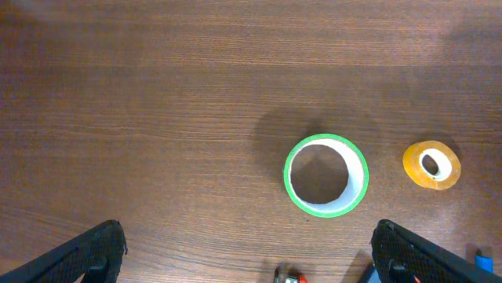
Which is closer to the manipulator's fingertips, the yellow tape roll at (440, 181) or the green tape roll at (337, 207)?
Answer: the green tape roll
